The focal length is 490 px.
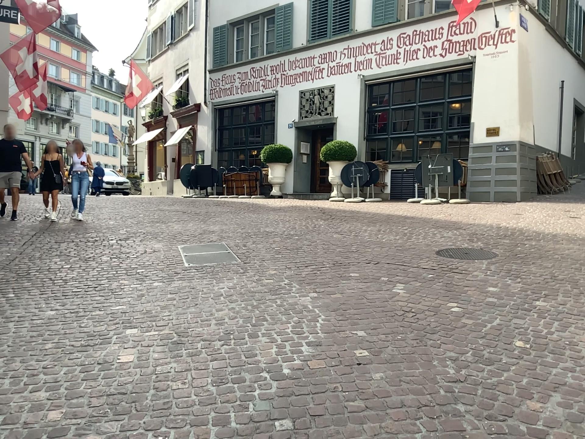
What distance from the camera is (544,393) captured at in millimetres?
2688

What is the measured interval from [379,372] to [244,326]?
46.4 inches

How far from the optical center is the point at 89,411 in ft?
8.30

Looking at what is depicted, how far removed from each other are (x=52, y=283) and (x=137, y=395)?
266 centimetres

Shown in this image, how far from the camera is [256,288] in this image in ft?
15.6

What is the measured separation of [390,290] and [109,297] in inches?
104

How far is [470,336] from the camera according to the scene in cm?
349

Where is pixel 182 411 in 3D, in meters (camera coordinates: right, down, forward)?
(-0.54, 0.99, 2.52)

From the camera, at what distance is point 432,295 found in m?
4.52

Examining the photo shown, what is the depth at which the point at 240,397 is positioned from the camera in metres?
2.66

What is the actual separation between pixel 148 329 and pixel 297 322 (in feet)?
3.72

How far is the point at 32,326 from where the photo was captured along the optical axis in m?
3.74

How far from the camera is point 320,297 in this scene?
4.48 meters

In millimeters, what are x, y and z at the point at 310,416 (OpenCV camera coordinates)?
(117, 997, 2473)

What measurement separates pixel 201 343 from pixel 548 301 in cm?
295

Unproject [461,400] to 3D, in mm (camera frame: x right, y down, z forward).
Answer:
(937, 971, 2623)

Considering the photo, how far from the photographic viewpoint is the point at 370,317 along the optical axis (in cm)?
392
